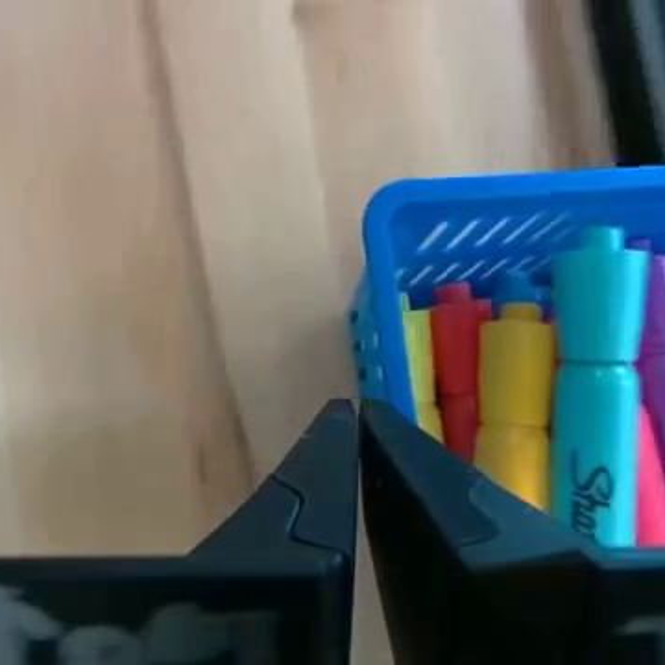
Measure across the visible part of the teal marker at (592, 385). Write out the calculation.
Physical size ≈ 1.8 cm
Opposite edges: (557, 384), (640, 388)
Size in the image = √((640 − 557)² + (388 − 384)²) = 83 px
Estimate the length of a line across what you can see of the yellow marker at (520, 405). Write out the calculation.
Physical size ≈ 1.4 cm
Opposite edges: (481, 404), (549, 407)
Size in the image = √((549 − 481)² + (407 − 404)²) = 68 px
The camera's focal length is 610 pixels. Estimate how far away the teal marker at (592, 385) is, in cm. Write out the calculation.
Distance from the camera = focal length × physical size ÷ size in the image = 610 × 1.8 ÷ 83 = 13.2 cm
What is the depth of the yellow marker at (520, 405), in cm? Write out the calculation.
Distance from the camera = focal length × physical size ÷ size in the image = 610 × 1.4 ÷ 68 = 12.6 cm
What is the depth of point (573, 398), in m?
0.128
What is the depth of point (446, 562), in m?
0.063
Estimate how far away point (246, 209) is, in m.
0.161
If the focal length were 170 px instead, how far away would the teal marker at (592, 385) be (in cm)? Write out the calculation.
Distance from the camera = focal length × physical size ÷ size in the image = 170 × 1.8 ÷ 83 = 3.7 cm
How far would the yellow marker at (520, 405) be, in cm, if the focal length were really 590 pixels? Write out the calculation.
Distance from the camera = focal length × physical size ÷ size in the image = 590 × 1.4 ÷ 68 = 12.1 cm
